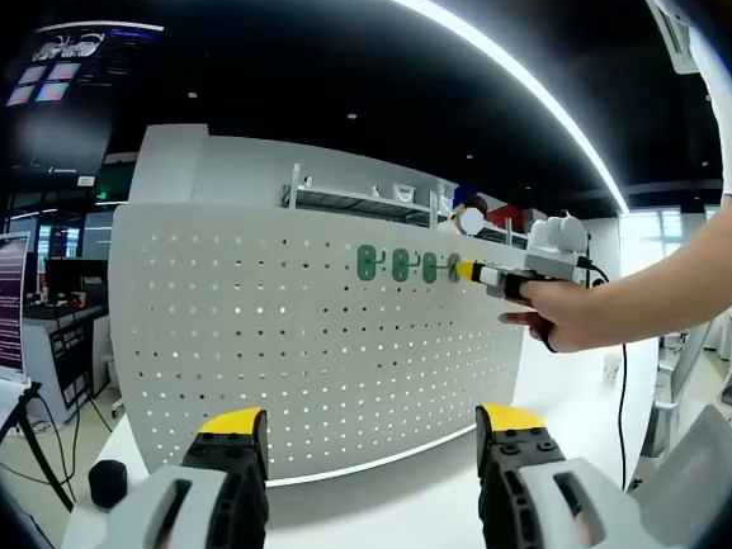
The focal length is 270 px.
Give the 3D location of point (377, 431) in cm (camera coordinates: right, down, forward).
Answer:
(1.6, 23.2, 34.9)

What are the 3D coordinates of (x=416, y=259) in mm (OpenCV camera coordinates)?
(71, -22, 372)

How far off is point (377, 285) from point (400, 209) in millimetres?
2665

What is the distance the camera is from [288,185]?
103.31 inches

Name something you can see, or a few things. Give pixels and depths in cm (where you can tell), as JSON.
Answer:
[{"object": "pegboard", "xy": [277, 344], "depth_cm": 28.8}, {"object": "white table", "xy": [390, 528]}]

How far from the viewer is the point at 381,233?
346mm

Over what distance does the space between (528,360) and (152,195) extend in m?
3.053

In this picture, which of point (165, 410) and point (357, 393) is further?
point (357, 393)

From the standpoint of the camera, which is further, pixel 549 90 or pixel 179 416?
pixel 549 90

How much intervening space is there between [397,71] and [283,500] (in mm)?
2607

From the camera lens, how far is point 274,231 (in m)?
0.286

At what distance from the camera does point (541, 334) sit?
284 millimetres

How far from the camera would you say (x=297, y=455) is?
0.964 ft

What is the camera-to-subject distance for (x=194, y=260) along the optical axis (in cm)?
24.8

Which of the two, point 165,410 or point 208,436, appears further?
point 165,410

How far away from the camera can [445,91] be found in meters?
2.010

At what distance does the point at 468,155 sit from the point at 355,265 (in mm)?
3356

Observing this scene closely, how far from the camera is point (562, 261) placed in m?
0.241
